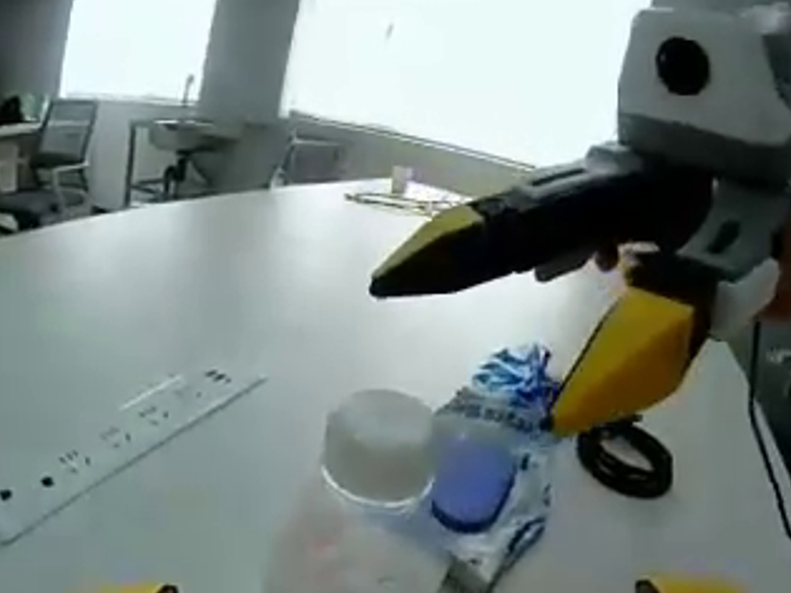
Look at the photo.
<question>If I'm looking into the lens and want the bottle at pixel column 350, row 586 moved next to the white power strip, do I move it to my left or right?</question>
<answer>Right</answer>
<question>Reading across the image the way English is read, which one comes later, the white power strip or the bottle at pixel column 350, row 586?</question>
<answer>The bottle</answer>
